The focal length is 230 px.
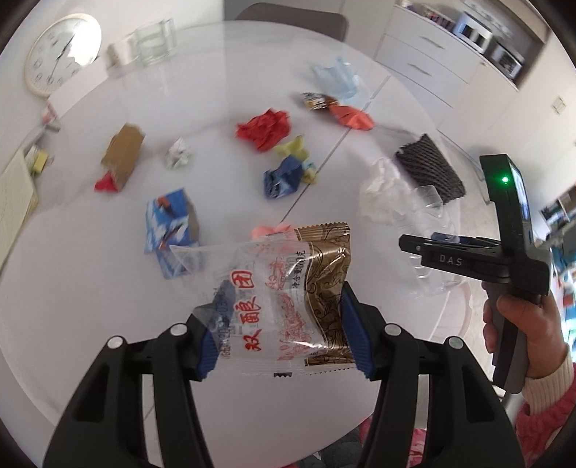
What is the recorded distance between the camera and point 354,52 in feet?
1.658

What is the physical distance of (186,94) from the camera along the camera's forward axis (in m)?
0.335

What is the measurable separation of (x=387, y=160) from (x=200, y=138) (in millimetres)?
271

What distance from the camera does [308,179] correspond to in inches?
10.87

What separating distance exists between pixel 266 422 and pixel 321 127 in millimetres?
403

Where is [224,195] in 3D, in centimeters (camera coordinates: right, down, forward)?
(-7.7, -4.6, 26.1)

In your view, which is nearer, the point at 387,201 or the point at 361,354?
the point at 361,354

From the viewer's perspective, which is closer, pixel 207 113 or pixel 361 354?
pixel 361 354

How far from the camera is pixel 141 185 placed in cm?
25.4

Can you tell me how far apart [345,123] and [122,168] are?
0.326 m

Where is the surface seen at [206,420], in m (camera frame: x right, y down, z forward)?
(-0.083, 0.195, 0.163)

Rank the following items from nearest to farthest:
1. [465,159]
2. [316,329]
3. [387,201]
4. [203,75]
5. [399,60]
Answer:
1. [316,329]
2. [387,201]
3. [203,75]
4. [399,60]
5. [465,159]

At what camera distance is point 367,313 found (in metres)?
0.088

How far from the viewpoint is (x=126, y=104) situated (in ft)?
1.048

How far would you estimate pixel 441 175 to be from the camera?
29.0cm

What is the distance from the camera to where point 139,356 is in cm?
6.1

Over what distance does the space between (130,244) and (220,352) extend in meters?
0.216

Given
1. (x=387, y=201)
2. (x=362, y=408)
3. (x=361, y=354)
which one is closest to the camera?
(x=361, y=354)

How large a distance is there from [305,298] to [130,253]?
0.228 metres

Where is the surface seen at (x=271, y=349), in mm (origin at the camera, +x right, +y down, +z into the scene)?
(-7, 50, 89)

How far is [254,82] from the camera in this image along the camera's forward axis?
363 millimetres

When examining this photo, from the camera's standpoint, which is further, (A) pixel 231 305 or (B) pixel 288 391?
(B) pixel 288 391

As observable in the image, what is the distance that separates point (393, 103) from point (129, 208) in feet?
1.740
